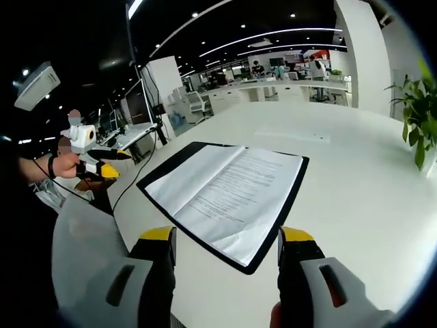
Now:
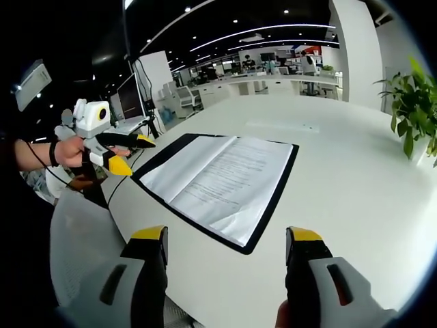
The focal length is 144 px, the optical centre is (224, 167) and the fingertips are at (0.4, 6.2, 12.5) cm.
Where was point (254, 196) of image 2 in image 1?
[260, 214]
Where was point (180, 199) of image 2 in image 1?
[184, 212]
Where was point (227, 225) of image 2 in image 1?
[229, 245]
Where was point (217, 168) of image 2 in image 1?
[223, 182]
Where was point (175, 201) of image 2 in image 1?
[179, 214]
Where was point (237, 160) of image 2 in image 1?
[244, 173]
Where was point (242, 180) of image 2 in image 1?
[249, 195]
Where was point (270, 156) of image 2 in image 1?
[279, 170]
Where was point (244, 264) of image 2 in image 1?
[246, 283]
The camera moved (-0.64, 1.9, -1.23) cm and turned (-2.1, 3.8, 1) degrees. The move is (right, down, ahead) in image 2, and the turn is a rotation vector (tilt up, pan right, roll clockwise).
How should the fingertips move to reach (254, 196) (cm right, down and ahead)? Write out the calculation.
Match in image 1: (260, 214)
Lens distortion: too large to triangulate
Depth by eye ≈ 25.9 cm
Right of the camera ≈ 5.5 cm
Down from the camera ≈ 5.4 cm
From the fingertips = (right, down, depth) − fingertips = (5.5, 5.4, 25.9) − (0.4, 6.2, 12.5) = (5.1, -0.8, 13.4) cm
If I closed now, would that point be between the fingertips? no
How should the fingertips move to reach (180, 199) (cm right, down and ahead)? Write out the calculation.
Match in image 1: (184, 212)
Lens distortion: too large to triangulate
Depth by eye ≈ 29.5 cm
Right of the camera ≈ -9.4 cm
Down from the camera ≈ 6.9 cm
From the fingertips = (right, down, depth) − fingertips = (-9.4, 6.9, 29.5) − (0.4, 6.2, 12.5) = (-9.8, 0.7, 17.0) cm
If I closed now, would that point be between the fingertips? no
